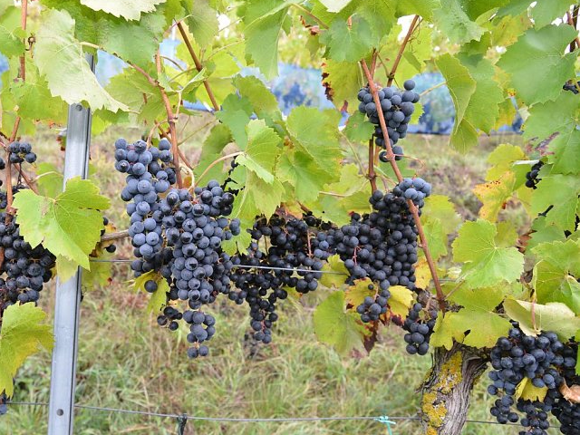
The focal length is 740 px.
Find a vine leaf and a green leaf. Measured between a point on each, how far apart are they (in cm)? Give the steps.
Vine leaf: pixel (68, 64), depth ≈ 81.3 cm
Green leaf: pixel (268, 15), depth ≈ 87.4 cm
Difference across the image ≈ 23.7 cm
Depth difference = 87.4 − 81.3 = 6.1 cm
Distance = √(difference across the image² + depth difference²) = √(23.7² + 6.1²) = 24.5 cm
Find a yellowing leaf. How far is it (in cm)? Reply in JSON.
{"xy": [7, 347], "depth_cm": 88.3}
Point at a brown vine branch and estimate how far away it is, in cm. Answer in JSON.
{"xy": [400, 178], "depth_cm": 93.8}
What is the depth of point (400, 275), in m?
0.991
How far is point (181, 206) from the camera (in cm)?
82.6
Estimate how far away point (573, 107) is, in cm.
100.5
